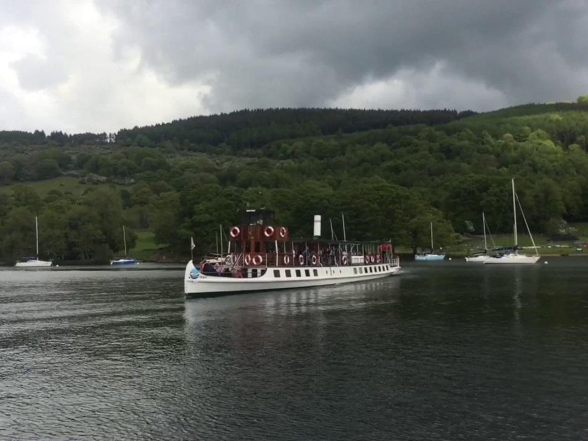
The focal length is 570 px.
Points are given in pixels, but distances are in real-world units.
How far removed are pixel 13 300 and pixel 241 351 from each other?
44.0m

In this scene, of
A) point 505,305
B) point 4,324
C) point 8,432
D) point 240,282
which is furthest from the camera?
point 240,282

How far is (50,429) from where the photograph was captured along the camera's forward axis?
20944 mm

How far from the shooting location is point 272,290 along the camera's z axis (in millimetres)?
74655

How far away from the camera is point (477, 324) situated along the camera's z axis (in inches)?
1726

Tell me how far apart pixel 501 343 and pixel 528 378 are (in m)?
8.79

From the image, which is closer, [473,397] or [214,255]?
[473,397]

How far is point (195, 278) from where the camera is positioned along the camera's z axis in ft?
215

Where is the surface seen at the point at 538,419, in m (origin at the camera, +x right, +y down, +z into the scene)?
(9.08, 7.43, 21.29)

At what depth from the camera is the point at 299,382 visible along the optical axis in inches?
1057

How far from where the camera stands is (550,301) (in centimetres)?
5828

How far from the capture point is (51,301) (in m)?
64.8

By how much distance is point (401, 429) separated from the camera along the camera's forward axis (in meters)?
20.5

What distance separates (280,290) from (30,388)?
164 ft

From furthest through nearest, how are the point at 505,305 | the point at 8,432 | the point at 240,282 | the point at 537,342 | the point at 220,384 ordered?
the point at 240,282 > the point at 505,305 > the point at 537,342 > the point at 220,384 > the point at 8,432

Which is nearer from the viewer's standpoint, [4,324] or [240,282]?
[4,324]

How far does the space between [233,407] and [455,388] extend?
9.97m

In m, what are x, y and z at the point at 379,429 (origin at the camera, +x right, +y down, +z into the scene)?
(3.07, 7.51, 20.51)

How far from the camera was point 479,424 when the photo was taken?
20822 mm

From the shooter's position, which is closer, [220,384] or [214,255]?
[220,384]

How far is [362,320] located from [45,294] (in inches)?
1846

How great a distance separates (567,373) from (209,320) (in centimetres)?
2867

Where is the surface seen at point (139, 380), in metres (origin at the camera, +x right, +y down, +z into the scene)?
(-7.56, 7.80, 27.70)
